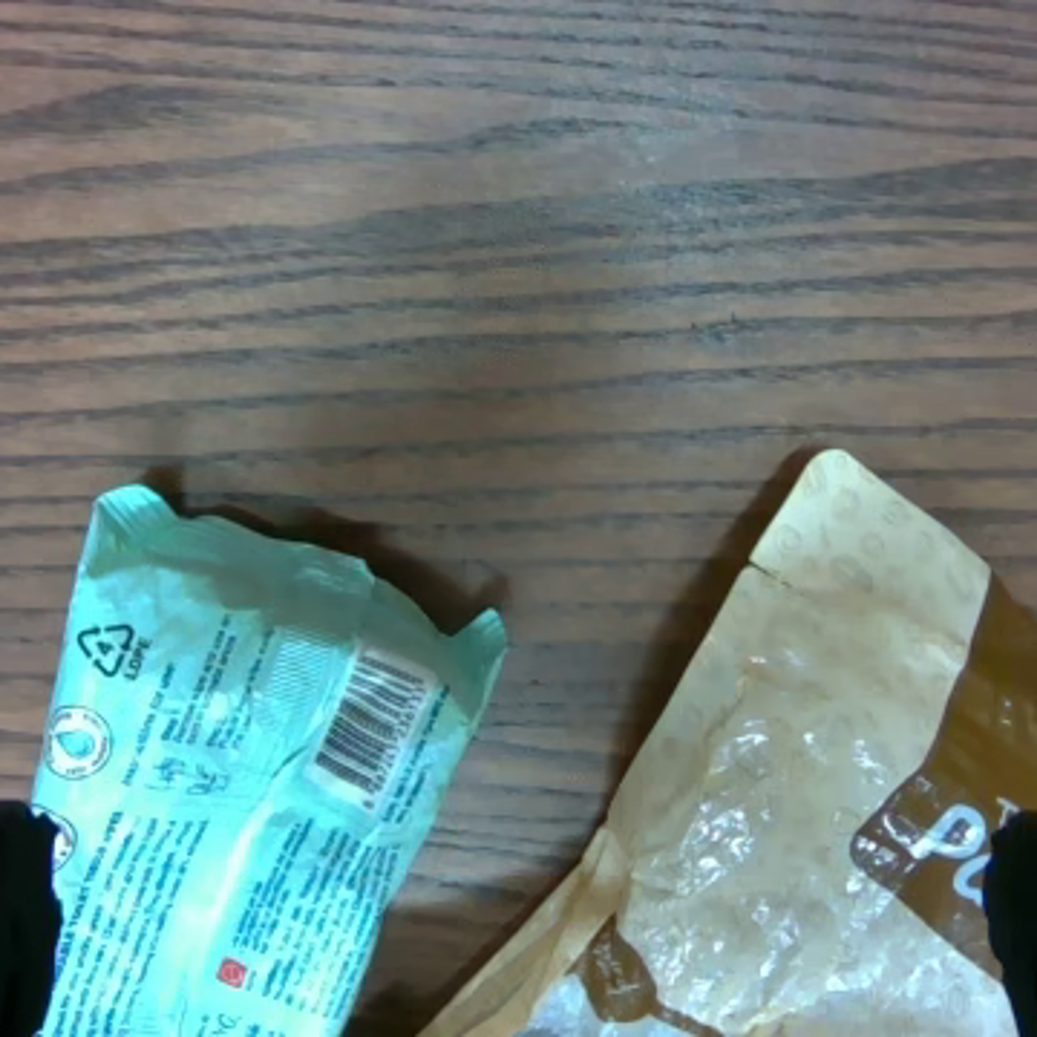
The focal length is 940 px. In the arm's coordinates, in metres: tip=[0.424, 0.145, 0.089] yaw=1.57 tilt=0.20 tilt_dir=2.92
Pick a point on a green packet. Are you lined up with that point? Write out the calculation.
Green packet: pixel (266, 701)
Spot straight below the gripper: (522, 582)
Offset right in the image ≈ -0.045 m
Offset up in the image ≈ -0.015 m
Image right, in the arm's axes = (cos(yaw), sin(yaw)) = (cos(1.57), sin(1.57)) = (0.001, 1.000)
Image up, in the arm's axes = (-sin(yaw), cos(yaw)) = (-1.000, 0.001)
Move = offset right × image right + offset up × image up = -0.045 × (0.001, 1.000) + (-0.015) × (-1.000, 0.001) = (0.015, -0.045) m
New position = tip + move = (0.424, 0.145) + (0.015, -0.045) = (0.439, 0.100) m
Length of the move = √(0.015² + (-0.045)²) = 0.047 m
Lined up (within 0.02 m)? 0.047 ≥ 0.02, so no
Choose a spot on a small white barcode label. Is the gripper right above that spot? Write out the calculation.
Small white barcode label: pixel (393, 687)
Spot straight below the gripper: (522, 582)
Offset right in the image ≈ -0.023 m
Offset up in the image ≈ -0.013 m
Image right, in the arm's axes = (cos(yaw), sin(yaw)) = (cos(1.57), sin(1.57)) = (0.001, 1.000)
Image up, in the arm's axes = (-sin(yaw), cos(yaw)) = (-1.000, 0.001)
Move = offset right × image right + offset up × image up = -0.023 × (0.001, 1.000) + (-0.013) × (-1.000, 0.001) = (0.013, -0.023) m
New position = tip + move = (0.424, 0.145) + (0.013, -0.023) = (0.437, 0.122) m
Length of the move = √(0.013² + (-0.023)²) = 0.026 m
Lined up (within 0.02 m)? 0.026 ≥ 0.02, so no
